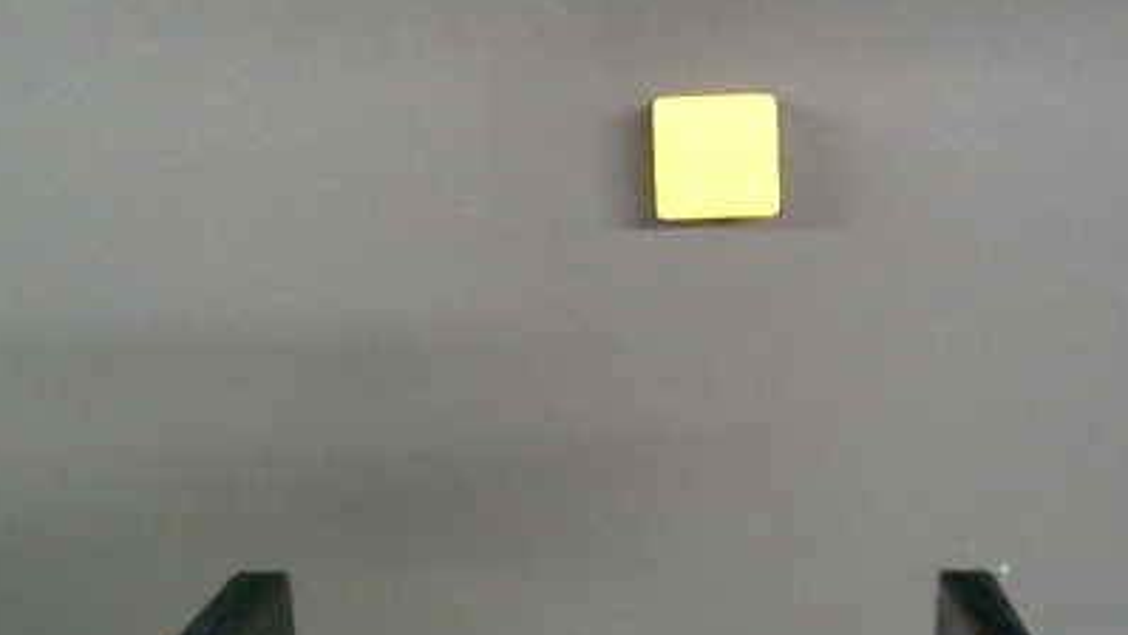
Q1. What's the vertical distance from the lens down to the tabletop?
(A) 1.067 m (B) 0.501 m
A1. (B) 0.501 m

